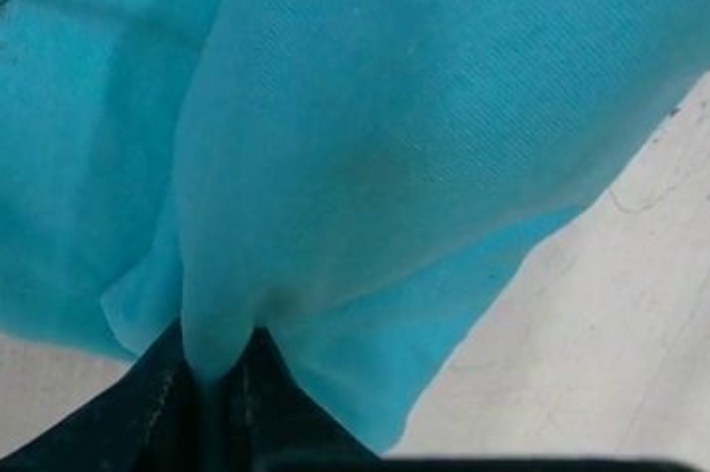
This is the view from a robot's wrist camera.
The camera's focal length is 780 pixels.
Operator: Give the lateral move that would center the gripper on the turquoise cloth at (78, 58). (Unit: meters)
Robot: 0.025m left
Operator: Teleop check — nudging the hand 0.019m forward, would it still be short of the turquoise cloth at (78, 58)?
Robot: Yes
